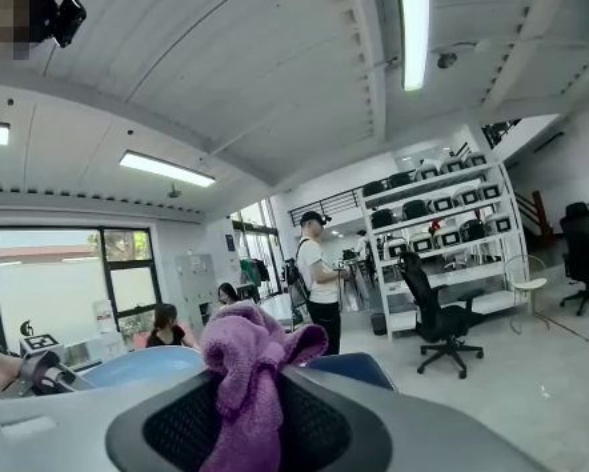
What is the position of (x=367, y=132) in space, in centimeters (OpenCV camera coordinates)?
(118.6, -164.5, 314.3)

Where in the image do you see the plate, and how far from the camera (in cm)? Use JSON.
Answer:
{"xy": [144, 366], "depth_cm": 23.4}

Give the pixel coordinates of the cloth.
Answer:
(237, 440)

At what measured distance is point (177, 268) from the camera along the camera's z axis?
3064 millimetres

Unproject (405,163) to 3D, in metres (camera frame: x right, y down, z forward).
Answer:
(4.531, -2.976, 7.941)

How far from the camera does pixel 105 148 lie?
64.23 inches

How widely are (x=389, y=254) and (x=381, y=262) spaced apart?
240 mm

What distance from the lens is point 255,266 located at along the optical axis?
5.497 m

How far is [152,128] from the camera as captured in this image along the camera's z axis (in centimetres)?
153.6

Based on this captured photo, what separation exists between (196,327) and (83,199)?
113.31 inches

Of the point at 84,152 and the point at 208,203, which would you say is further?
the point at 208,203

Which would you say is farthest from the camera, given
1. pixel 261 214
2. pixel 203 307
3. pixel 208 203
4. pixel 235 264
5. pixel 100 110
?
pixel 261 214

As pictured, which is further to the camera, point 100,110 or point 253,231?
point 253,231

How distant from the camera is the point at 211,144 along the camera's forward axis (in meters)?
2.350

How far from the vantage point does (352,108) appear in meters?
2.519

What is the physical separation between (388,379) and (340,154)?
340.3cm

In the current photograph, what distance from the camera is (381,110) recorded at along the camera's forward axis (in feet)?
7.646

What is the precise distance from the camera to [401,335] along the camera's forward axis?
2.471 meters

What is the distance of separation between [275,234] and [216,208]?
243.0cm
